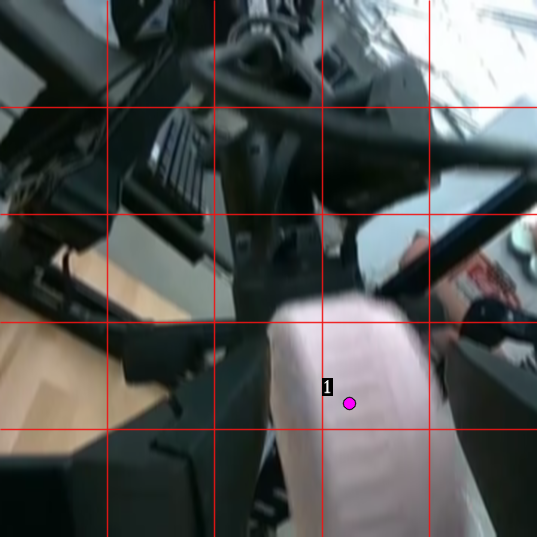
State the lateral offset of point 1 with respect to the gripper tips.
left 0.4 centimeters
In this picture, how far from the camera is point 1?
8.8 centimeters
